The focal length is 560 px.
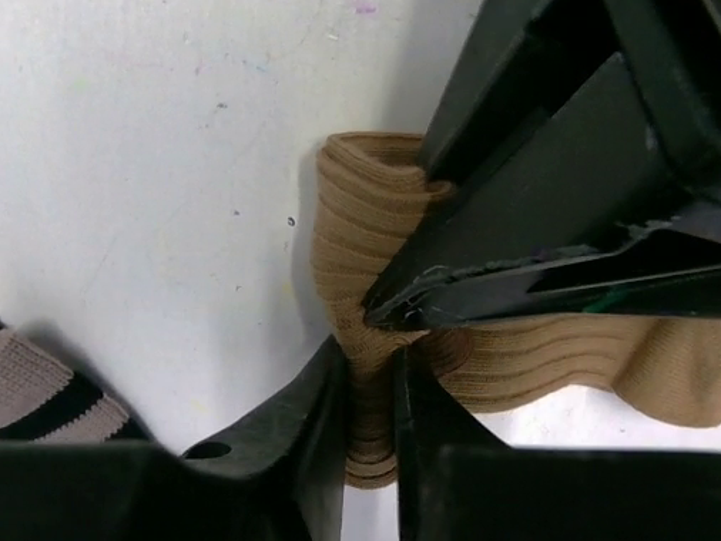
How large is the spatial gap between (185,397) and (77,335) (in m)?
0.031

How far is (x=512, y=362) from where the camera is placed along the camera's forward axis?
153 millimetres

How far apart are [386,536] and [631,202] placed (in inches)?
6.30

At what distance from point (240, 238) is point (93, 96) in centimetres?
4.3

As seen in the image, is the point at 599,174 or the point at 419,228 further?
the point at 419,228

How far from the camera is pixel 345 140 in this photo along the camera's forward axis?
0.129 metres

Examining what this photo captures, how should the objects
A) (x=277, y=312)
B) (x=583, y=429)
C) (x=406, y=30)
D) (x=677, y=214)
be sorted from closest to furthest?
(x=677, y=214)
(x=406, y=30)
(x=277, y=312)
(x=583, y=429)

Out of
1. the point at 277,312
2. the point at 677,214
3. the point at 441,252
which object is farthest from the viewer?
the point at 277,312

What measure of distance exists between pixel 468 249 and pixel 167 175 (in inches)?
2.98

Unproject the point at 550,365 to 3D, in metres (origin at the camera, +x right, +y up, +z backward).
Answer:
(0.055, -0.027, -0.157)

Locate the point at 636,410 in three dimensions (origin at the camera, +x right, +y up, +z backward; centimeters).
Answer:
(9.3, -4.7, -18.3)

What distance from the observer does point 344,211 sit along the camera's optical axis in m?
0.121

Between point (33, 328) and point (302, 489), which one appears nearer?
point (302, 489)

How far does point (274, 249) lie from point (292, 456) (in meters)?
0.076

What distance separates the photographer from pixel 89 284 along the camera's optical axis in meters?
0.137

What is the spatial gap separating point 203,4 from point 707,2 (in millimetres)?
96

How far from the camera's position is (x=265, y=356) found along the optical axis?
0.499 feet

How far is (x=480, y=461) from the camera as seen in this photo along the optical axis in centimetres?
3.3

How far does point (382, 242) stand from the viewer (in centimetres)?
12.0

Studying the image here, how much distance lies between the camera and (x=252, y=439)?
80 millimetres

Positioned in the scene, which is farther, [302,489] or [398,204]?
[398,204]

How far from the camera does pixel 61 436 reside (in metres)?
0.142

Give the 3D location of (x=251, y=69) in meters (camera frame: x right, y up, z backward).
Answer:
(-0.024, 0.044, -0.125)
